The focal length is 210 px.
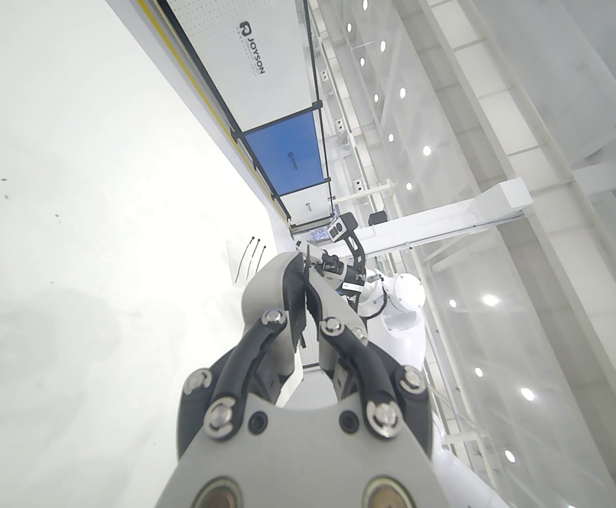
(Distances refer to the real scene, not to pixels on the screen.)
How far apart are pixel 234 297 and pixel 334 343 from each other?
328 mm

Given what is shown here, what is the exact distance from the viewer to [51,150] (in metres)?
0.158

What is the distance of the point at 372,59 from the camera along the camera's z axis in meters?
4.833

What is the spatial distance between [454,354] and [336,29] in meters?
7.727

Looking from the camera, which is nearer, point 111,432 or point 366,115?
point 111,432

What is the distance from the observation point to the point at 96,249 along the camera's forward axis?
17.5cm

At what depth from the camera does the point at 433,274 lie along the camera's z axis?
4499 millimetres

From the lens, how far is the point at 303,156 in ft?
7.666

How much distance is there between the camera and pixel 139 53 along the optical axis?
0.280 meters

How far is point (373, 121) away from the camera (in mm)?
5222

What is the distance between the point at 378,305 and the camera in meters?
0.418

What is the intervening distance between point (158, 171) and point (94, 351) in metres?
0.209

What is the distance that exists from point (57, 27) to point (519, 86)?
4.621m

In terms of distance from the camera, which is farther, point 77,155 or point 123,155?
point 123,155

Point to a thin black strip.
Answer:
(303, 336)

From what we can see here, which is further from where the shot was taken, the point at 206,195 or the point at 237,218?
the point at 237,218

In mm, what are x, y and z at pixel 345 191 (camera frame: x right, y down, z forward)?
(983, -1587, 4940)

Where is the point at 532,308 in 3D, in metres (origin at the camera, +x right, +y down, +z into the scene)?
(3.084, 0.650, 2.880)
